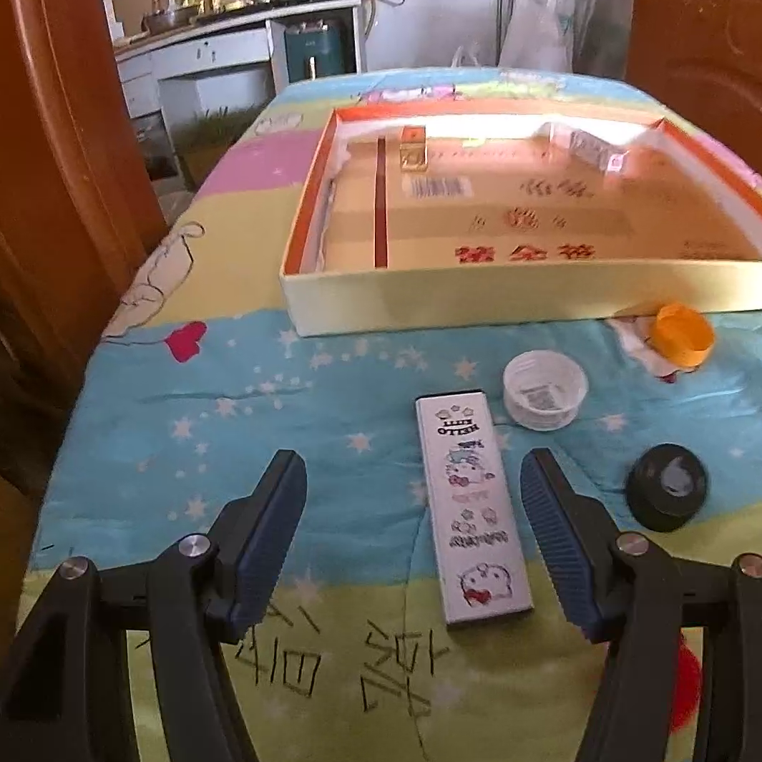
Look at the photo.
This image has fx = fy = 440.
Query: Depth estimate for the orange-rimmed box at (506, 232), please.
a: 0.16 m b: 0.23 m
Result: b: 0.23 m
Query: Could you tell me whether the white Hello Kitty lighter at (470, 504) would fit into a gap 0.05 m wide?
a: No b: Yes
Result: b: Yes
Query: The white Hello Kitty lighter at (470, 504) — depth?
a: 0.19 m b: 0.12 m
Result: b: 0.12 m
